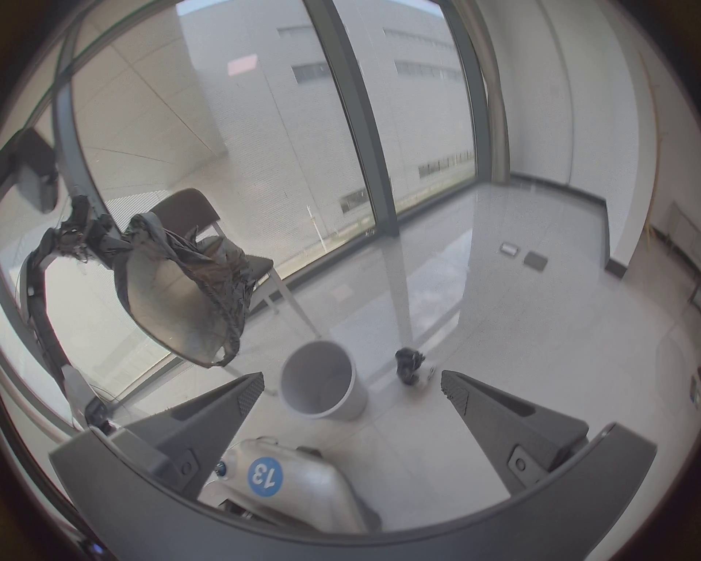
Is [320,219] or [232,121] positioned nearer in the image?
[232,121]

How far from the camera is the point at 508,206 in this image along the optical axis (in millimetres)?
1196

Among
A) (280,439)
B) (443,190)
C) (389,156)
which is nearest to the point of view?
(280,439)

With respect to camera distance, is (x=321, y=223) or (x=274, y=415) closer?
(x=274, y=415)

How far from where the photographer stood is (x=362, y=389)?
0.542 meters

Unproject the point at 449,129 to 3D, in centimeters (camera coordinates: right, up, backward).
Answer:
(89.8, 136.0, -128.1)

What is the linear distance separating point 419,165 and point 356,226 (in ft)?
2.431

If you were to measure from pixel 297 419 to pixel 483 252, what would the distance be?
4.007 feet

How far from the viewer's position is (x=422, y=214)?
1.424 m

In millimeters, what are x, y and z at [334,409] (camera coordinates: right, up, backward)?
(-38, -316, -410)

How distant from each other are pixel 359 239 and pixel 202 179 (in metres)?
0.998

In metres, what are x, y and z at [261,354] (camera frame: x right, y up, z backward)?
(-0.447, -0.366, -0.864)

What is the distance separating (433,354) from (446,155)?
1.691 metres

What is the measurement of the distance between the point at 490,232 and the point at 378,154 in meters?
0.859

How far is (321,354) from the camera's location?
0.574 meters

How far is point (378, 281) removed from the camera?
1006 millimetres

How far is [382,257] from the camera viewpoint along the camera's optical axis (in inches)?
45.52

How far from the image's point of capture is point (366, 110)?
0.798 meters

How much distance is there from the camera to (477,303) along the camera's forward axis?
722 mm

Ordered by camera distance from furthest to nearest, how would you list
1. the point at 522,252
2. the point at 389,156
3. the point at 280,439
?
the point at 389,156 → the point at 522,252 → the point at 280,439

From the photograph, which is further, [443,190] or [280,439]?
[443,190]

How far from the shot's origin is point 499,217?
44.06 inches

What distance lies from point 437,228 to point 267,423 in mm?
1455
